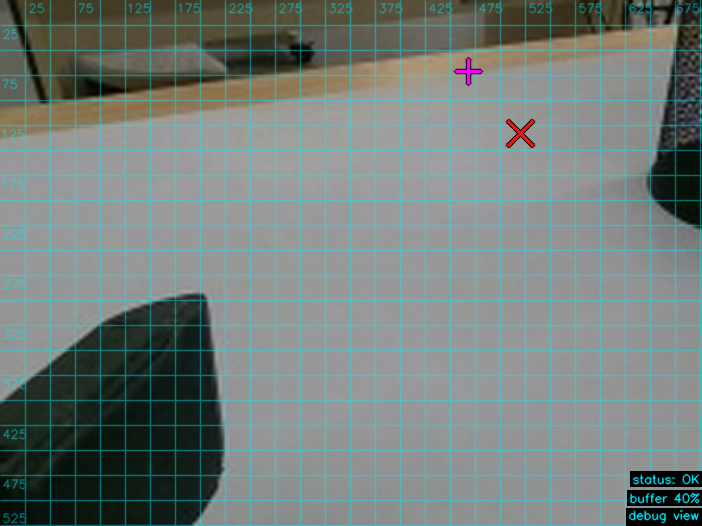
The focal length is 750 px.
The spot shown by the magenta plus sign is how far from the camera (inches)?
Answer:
I'd say 19.8 inches.
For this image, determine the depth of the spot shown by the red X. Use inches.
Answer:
Depth: 15.2 inches.
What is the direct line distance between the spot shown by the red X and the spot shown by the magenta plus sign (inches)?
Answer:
5.2 inches
